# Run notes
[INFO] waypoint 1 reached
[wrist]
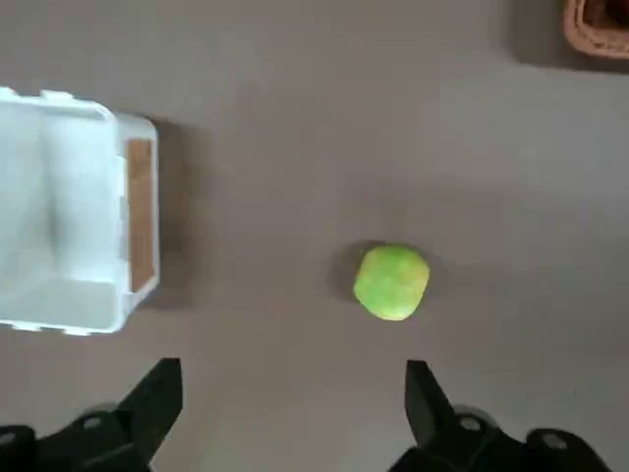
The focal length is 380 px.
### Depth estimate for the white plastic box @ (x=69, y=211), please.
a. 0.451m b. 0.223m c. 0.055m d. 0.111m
a

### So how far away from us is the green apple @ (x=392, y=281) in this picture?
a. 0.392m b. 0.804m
a

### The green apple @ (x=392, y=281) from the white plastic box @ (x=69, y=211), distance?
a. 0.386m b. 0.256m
a

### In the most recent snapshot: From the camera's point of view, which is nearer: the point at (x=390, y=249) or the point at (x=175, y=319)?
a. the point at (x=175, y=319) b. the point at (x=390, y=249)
b

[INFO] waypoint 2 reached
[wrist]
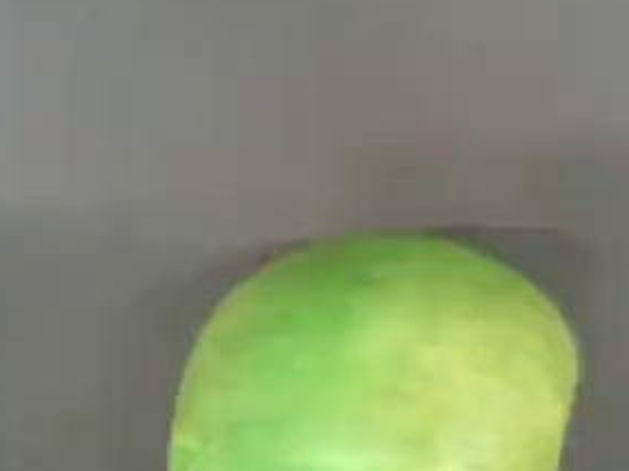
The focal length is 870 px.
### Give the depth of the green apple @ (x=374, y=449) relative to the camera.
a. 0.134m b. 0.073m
a

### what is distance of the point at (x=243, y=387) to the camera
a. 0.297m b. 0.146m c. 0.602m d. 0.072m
b

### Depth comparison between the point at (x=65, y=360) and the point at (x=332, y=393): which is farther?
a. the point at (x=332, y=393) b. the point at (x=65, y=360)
b

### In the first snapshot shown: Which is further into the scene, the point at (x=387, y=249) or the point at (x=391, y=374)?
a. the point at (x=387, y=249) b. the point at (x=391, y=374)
b

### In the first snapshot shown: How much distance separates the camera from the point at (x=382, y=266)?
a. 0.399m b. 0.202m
a

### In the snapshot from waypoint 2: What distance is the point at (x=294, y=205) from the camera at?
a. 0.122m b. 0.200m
b

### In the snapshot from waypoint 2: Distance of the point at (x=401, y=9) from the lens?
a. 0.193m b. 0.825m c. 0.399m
a

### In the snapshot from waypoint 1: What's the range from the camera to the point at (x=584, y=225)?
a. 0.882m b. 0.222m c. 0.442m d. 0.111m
c

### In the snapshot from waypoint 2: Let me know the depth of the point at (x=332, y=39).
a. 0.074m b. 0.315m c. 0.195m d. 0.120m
c

